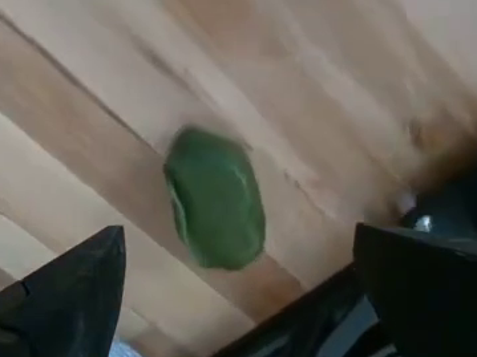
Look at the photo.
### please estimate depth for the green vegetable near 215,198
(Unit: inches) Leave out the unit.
8.1

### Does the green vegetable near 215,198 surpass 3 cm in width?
Yes.

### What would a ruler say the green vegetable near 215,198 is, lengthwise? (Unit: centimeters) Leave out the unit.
7.7

